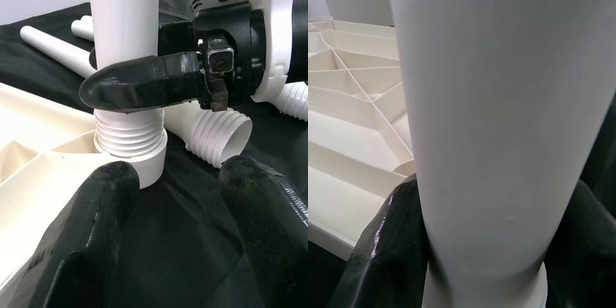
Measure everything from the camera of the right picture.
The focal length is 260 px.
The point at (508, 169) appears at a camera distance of 4.9 centimeters.
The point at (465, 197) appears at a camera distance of 5.2 centimeters.
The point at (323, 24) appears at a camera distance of 38.6 centimeters.
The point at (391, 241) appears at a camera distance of 5.5 centimeters.
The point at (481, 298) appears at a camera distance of 6.9 centimeters.
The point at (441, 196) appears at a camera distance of 5.4 centimeters.
